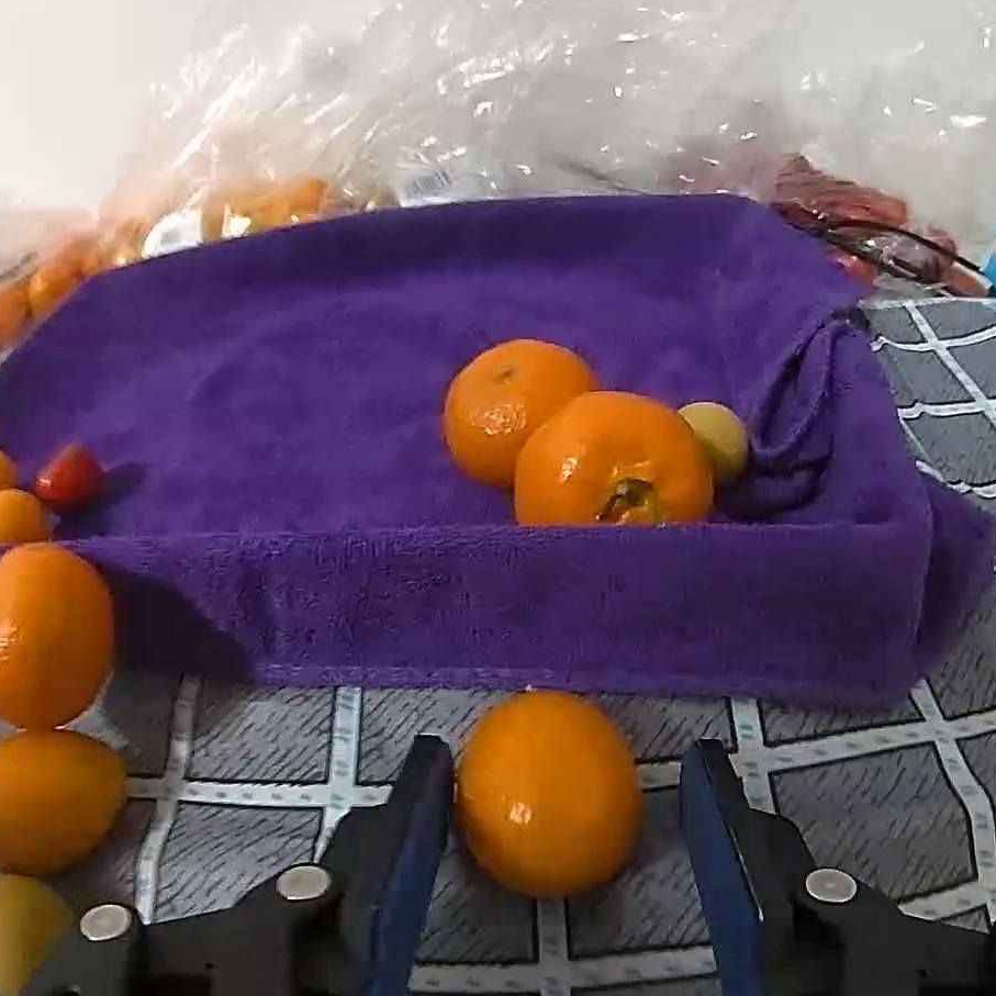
1. Slicing the image top to bottom at a point between the small yellow fruit seen at (716, 423) and the red tomato seen at (69, 478), would the small yellow fruit seen at (716, 423) be in the right or left half? Format: JSON
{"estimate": "right"}
2. Poking the orange seen at (551, 805) so it drifts away from the red tomato seen at (69, 478): left or right side, as the camera sees it? Format: JSON
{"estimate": "left"}
3. To widen the gap between the small yellow fruit seen at (716, 423) and the orange seen at (551, 805), which way in the picture should the small yellow fruit seen at (716, 423) be slid, right or left? Format: JSON
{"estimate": "right"}
